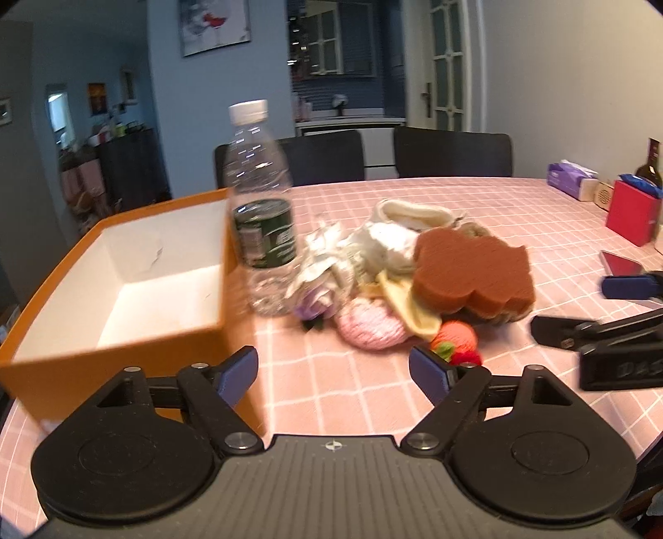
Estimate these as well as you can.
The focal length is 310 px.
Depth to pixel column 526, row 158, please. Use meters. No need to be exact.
Close to 0.97 m.

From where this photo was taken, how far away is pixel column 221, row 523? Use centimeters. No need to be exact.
Estimated at 4 cm.

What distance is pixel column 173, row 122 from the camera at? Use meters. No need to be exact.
Depth: 1.62 m.

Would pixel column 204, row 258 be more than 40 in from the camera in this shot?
no

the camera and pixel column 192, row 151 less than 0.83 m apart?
no

